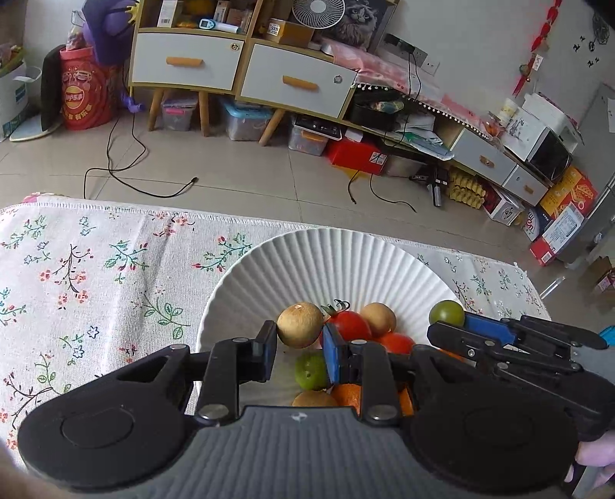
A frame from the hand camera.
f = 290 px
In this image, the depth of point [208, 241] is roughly 23.1 centimeters.
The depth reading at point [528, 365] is 11.0 centimeters.
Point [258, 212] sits 79.2 centimeters from the camera.
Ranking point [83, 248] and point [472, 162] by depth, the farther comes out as point [472, 162].
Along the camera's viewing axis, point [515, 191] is 126.6 centimeters out.
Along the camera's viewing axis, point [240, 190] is 82.8 centimeters out.
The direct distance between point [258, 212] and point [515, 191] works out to 146.4 centimeters.
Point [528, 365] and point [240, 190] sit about 82.4 centimeters from each other.
